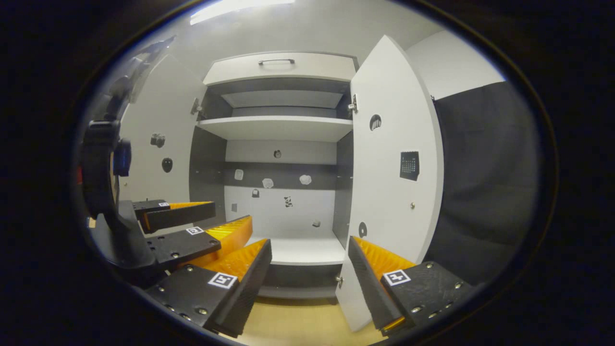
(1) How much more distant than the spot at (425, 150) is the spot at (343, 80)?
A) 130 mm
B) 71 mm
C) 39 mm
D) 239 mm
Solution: D
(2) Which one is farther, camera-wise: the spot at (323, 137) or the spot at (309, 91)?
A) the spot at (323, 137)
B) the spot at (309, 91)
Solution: A
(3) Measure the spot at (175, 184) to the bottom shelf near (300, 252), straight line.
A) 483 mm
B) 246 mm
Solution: A
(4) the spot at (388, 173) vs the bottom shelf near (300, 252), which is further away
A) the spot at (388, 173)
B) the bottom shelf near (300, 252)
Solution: B
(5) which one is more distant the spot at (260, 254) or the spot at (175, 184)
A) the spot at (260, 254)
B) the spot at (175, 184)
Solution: B
